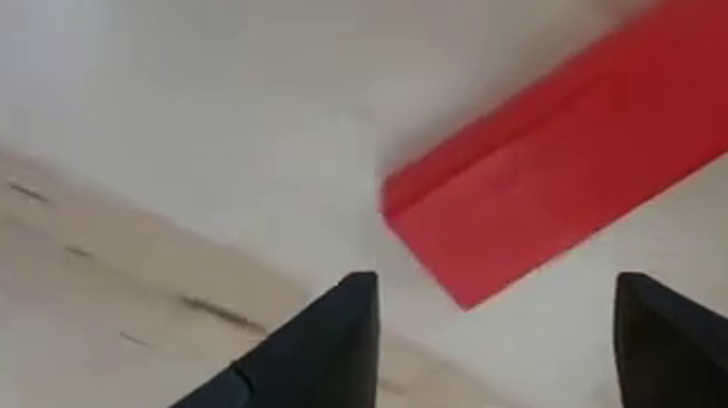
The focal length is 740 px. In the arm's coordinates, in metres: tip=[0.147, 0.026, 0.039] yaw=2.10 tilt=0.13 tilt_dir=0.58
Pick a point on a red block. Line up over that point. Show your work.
Red block: at (631, 114)
Going straight down, the gripper lands at: (496, 189)
Gap right in the image ≈ 0.024 m
Gap up in the image ≈ 0.016 m
Image right, in the arm's axes = (cos(yaw), sin(yaw)) = (cos(2.10), sin(2.10)) = (-0.505, 0.863)
Image up, in the arm's axes = (-sin(yaw), cos(yaw)) = (-0.863, -0.505)
Move = gap right * image right + gap up * image up = 0.024 * (-0.505, 0.863) + 0.016 * (-0.863, -0.505) = (-0.026, 0.013) m
Target = tip + move = (0.147, 0.026) + (-0.026, 0.013) = (0.121, 0.039) m
Distance to move = sqrt((-0.026)^2 + 0.013^2) = 0.029 m
Lined up before the move (within 0.02 m)? 0.029 >= 0.02, so no
